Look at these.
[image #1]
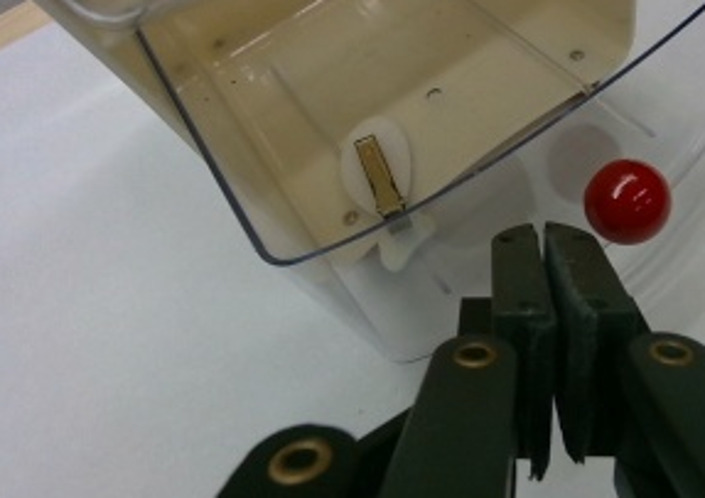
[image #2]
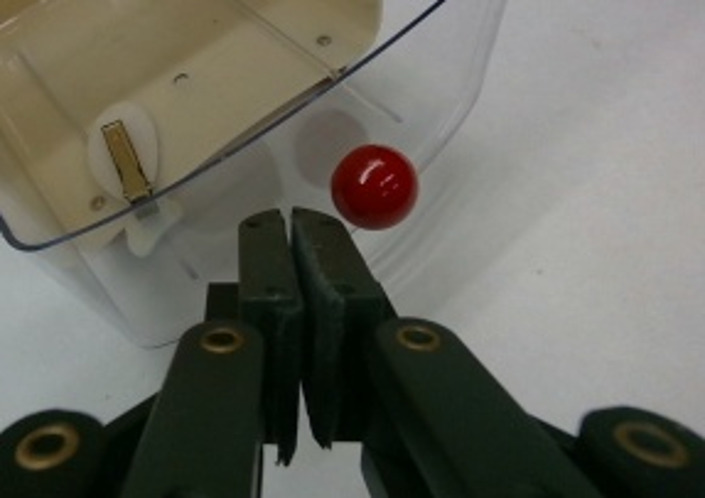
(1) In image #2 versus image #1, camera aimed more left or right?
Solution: right
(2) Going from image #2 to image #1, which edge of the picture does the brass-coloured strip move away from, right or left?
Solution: left
